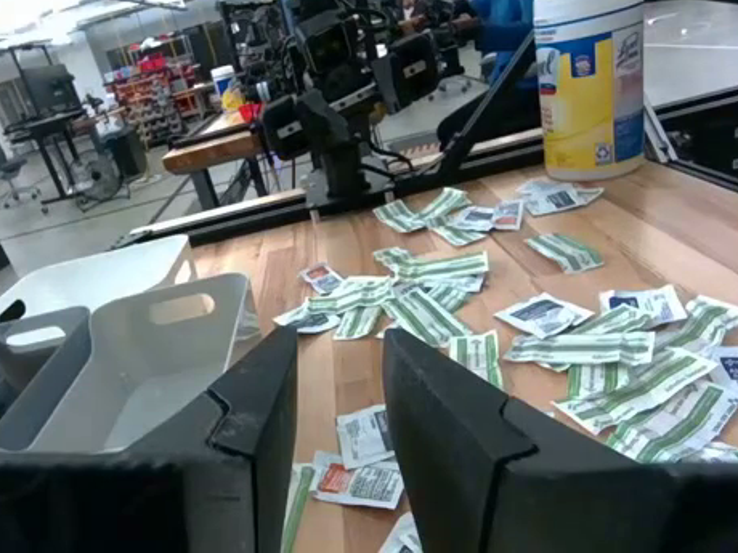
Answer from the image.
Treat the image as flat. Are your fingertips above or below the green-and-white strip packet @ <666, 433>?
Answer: above
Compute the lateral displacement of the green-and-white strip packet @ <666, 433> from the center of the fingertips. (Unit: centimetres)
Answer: 18.8 centimetres to the right
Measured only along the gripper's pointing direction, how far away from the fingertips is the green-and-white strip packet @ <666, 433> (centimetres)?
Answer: 13.6 centimetres
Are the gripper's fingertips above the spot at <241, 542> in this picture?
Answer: yes
